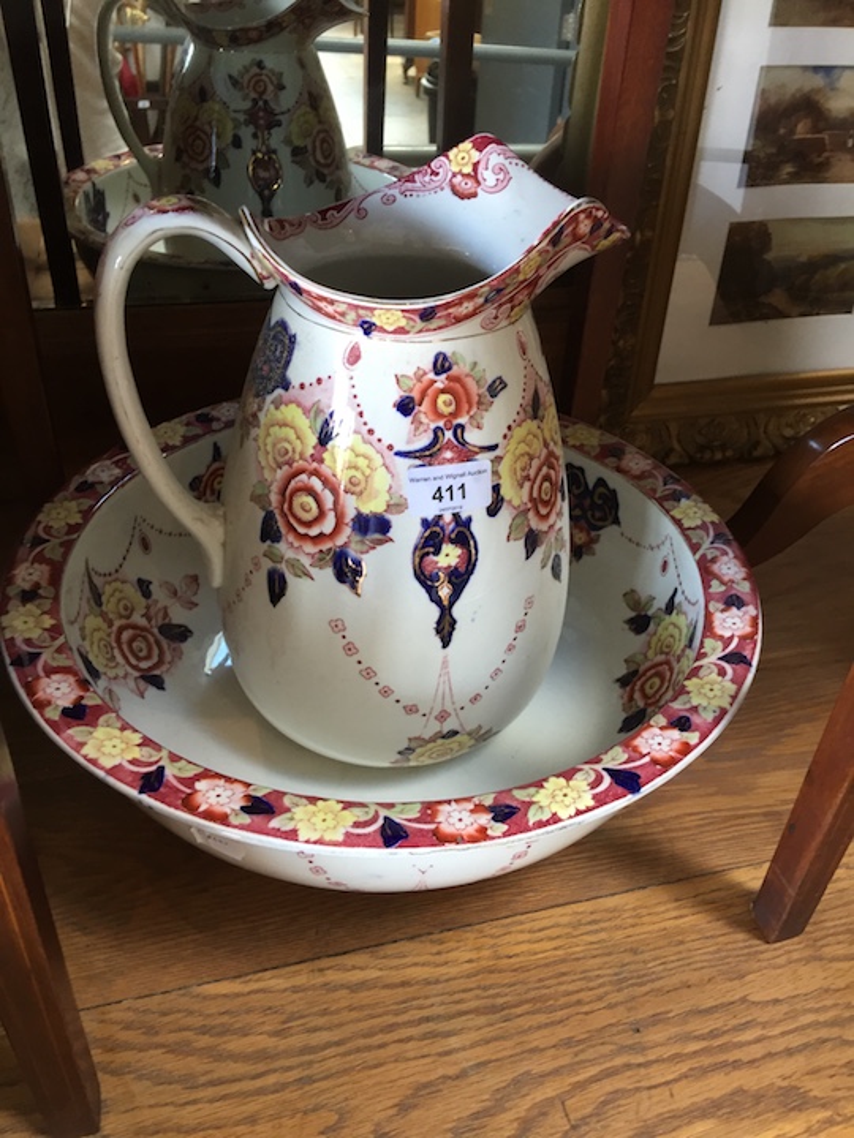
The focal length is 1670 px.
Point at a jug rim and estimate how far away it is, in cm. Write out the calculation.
Pixel: (456, 302)
Endpoints: (269, 267), (620, 223)
Size in the image = √((620 − 269)² + (267 − 223)²) = 354 px
Real size ≈ 15.8 cm
Distance = focal length × real size / size in the image = 1670 × 15.8 / 354 = 74.5 cm
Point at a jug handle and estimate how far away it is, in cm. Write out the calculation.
Pixel: (117, 350)
Endpoints: (155, 201), (215, 587)
Size in the image = √((215 − 155)² + (587 − 201)²) = 391 px
Real size ≈ 18.0 cm
Distance = focal length × real size / size in the image = 1670 × 18.0 / 391 = 76.9 cm
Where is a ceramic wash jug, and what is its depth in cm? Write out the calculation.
Pixel: (386, 454)
Endpoints: (377, 762), (391, 184)
Size in the image = √((391 − 377)² + (762 − 184)²) = 578 px
Real size ≈ 27.4 cm
Distance = focal length × real size / size in the image = 1670 × 27.4 / 578 = 79.2 cm
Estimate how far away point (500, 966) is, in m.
0.83
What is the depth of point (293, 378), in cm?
77.4
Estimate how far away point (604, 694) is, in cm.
92.9
